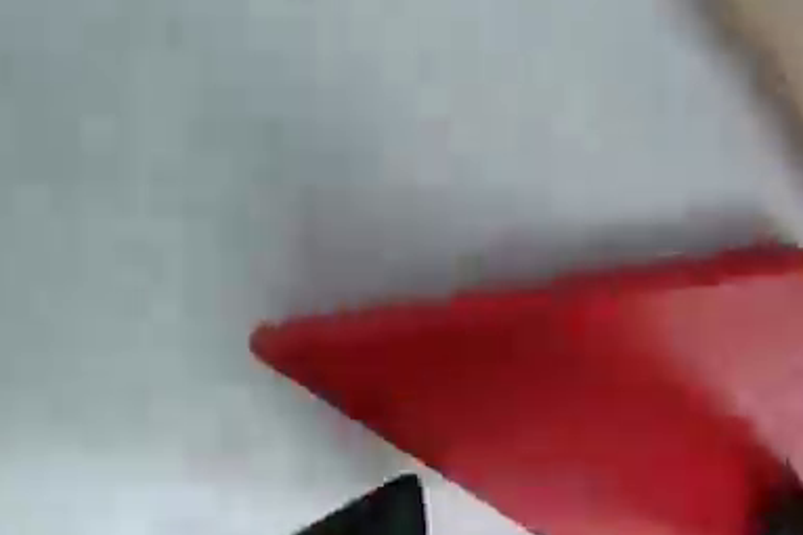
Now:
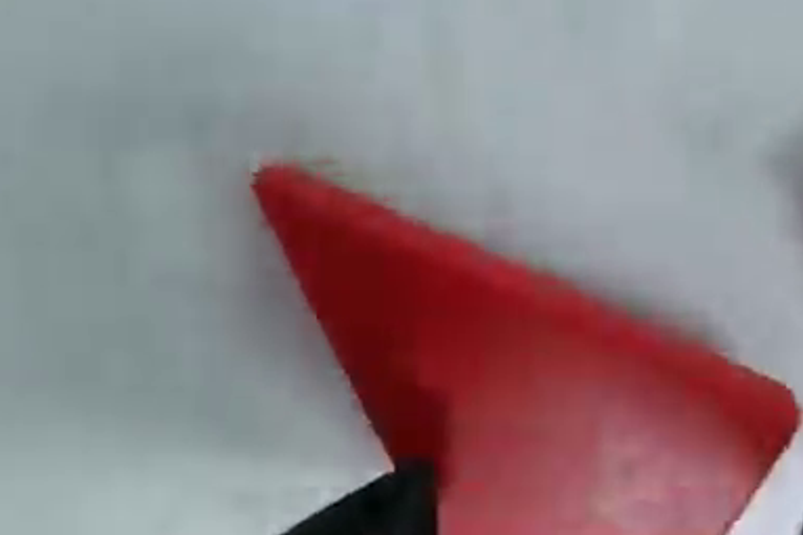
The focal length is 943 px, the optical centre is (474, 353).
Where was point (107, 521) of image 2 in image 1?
out of view
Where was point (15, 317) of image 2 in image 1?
out of view
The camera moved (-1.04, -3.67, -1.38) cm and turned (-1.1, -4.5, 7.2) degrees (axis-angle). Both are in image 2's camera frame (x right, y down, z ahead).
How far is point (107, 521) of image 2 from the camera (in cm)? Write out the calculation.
In image 1: out of view, so can't triangulate
Depth: about 13.4 cm
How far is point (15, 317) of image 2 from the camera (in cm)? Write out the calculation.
In image 1: out of view, so can't triangulate
Depth: about 12.1 cm
